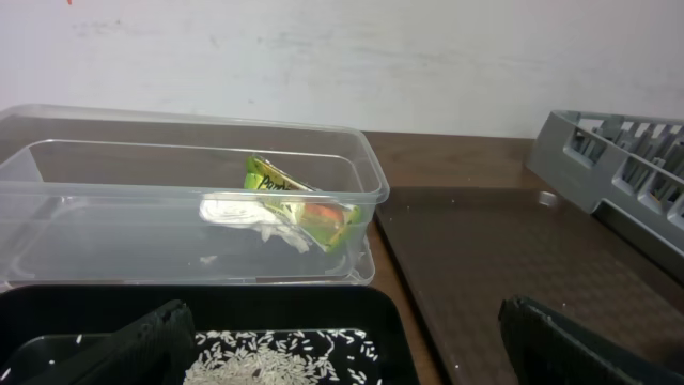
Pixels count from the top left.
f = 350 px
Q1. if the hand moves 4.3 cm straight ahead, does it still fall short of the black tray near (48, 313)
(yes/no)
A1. Yes

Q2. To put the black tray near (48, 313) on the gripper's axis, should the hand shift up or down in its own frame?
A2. Down

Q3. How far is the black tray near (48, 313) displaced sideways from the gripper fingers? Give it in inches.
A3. Left by 7.9 in

